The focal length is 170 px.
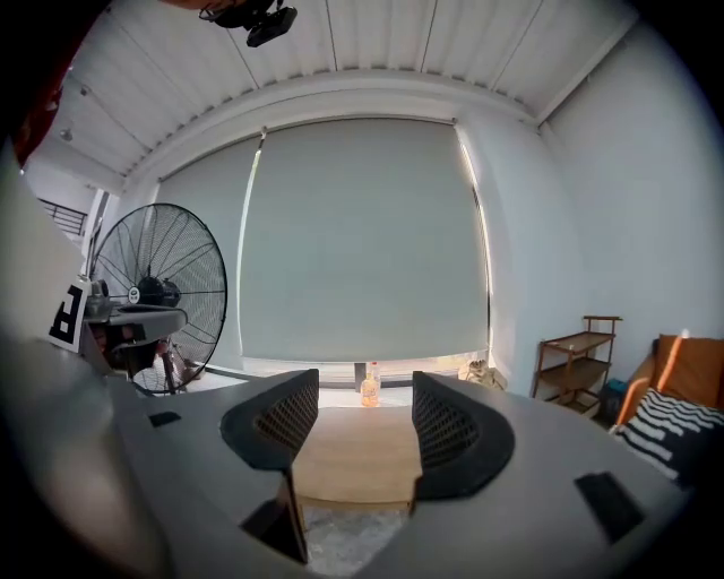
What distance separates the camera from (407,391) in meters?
1.012

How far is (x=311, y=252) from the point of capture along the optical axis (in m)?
1.053

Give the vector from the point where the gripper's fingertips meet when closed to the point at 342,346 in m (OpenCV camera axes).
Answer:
(-0.142, 0.301, 0.920)

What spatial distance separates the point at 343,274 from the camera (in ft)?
3.439

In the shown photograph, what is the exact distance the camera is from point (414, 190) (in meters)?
1.082

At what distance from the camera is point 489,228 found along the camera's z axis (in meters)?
1.039

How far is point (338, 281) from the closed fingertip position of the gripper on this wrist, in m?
0.959

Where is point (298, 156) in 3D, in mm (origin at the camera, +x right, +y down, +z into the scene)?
(-540, -1061, 1093)

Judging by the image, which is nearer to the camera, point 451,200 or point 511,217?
point 511,217

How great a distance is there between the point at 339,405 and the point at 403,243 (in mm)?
1086

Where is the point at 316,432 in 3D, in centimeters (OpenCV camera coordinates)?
(-21.8, 62.3, 59.8)

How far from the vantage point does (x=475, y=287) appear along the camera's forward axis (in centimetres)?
105.7

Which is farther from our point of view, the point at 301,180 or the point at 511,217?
the point at 301,180

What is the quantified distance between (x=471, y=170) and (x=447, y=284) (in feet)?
3.294

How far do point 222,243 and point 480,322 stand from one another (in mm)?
1994

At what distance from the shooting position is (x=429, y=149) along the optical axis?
1104 millimetres

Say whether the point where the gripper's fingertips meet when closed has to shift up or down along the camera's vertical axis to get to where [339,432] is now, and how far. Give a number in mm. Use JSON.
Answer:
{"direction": "down", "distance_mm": 565}

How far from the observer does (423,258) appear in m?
1.059

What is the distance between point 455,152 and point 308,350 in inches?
75.71

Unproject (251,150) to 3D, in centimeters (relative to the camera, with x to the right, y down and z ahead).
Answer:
(-103.3, -125.8, 110.4)

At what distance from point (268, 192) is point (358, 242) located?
2.644ft

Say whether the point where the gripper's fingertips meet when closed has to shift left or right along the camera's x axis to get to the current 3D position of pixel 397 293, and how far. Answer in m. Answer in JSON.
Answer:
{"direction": "right", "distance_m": 0.204}

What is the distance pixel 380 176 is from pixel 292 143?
84.3 centimetres

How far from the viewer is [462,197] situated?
3.566ft
